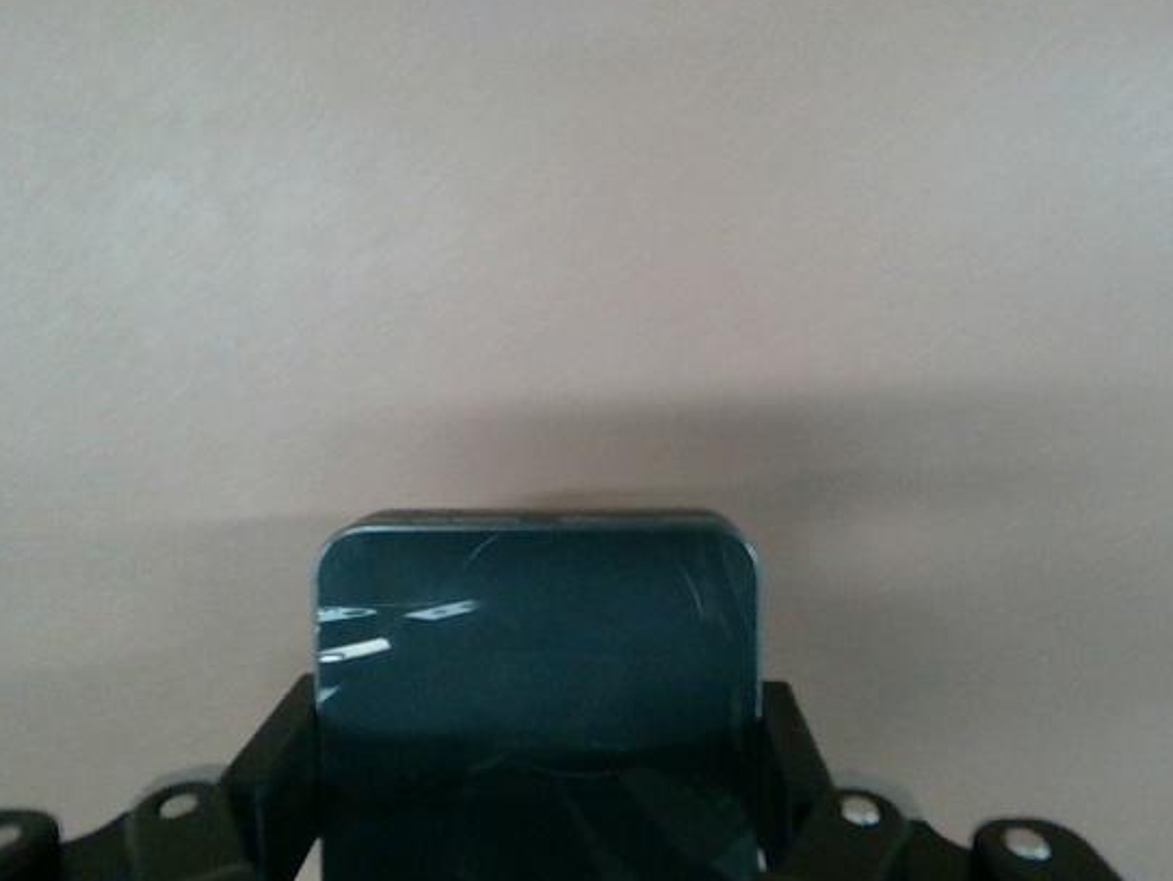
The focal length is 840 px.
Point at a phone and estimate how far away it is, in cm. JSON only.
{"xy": [542, 676], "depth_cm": 13.3}
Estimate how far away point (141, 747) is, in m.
0.205
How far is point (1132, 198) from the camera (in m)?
0.214
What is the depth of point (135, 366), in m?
0.197
